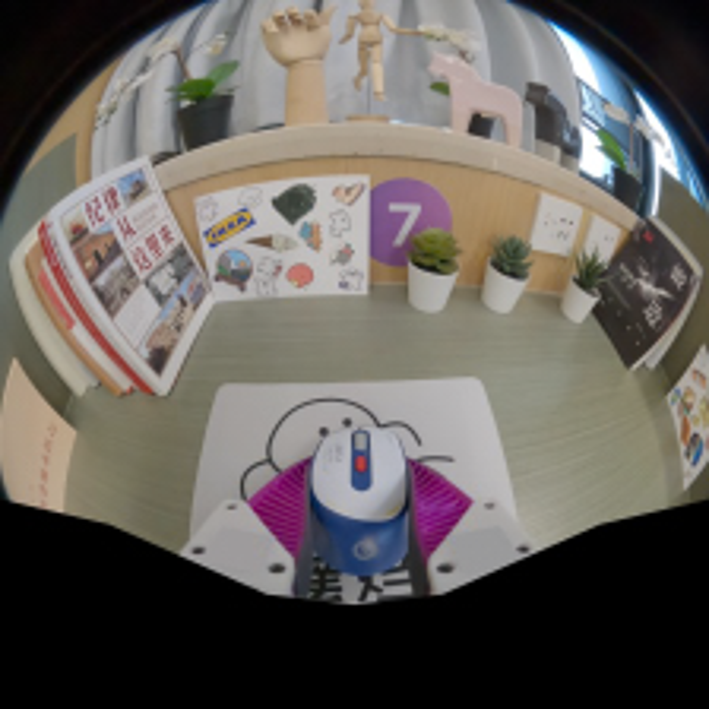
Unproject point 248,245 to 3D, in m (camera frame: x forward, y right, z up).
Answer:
(0.298, -0.128, 0.130)

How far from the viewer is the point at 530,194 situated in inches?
9.84

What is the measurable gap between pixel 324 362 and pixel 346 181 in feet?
0.637

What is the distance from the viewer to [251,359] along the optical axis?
0.276m

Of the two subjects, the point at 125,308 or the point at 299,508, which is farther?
the point at 125,308

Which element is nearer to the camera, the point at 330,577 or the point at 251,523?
the point at 251,523

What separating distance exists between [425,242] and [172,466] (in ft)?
1.090

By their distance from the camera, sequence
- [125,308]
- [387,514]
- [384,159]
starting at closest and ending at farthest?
[387,514] → [125,308] → [384,159]

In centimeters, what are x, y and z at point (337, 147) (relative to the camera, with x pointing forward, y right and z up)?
(22.7, -1.9, 21.3)

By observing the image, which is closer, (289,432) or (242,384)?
(289,432)

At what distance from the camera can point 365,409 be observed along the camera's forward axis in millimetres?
234

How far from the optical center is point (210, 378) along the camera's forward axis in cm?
25.9

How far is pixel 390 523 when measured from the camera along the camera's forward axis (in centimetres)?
10.7

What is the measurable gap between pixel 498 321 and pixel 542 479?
0.202m

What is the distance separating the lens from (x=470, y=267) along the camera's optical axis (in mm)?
339

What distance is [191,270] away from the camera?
29.6 cm

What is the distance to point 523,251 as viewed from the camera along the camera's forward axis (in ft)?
0.888

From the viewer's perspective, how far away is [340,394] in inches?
9.68

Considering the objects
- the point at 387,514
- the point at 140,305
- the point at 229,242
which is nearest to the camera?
the point at 387,514

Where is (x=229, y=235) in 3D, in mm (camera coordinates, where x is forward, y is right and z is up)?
(288, -151, 142)

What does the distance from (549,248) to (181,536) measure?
529 millimetres

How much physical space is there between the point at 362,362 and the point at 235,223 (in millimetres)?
219

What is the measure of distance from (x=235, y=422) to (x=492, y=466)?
22.3cm
